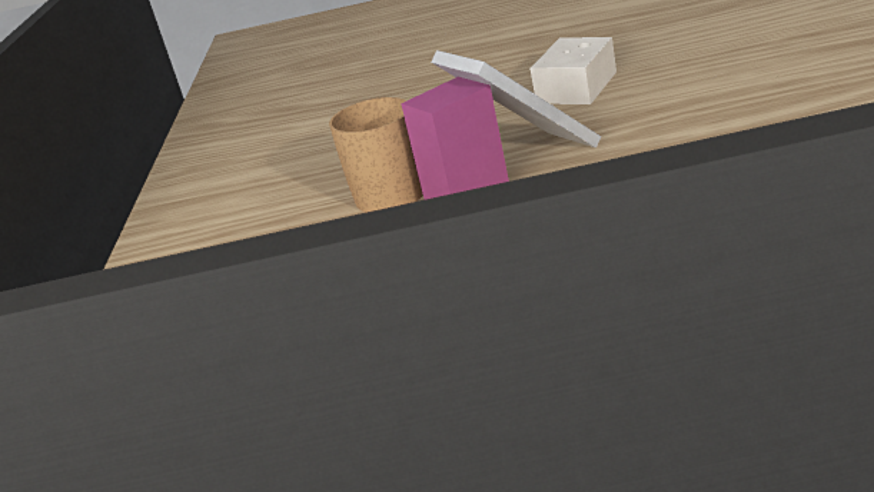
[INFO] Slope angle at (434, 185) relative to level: 90 degrees
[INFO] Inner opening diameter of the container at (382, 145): 76 millimeters
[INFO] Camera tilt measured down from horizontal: 30 degrees
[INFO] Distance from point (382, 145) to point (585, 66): 277 millimeters
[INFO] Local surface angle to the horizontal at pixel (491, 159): 90 degrees
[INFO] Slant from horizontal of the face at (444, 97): 1 degree
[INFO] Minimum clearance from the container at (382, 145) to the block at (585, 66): 193 millimeters
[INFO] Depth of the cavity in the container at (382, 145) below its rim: 84 millimeters
